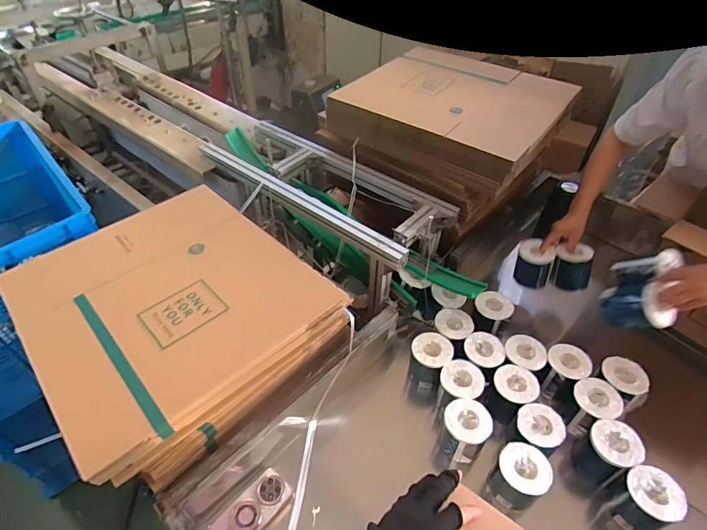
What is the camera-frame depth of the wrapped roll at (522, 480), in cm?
85.3
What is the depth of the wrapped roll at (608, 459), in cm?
89.4
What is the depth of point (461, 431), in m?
0.892
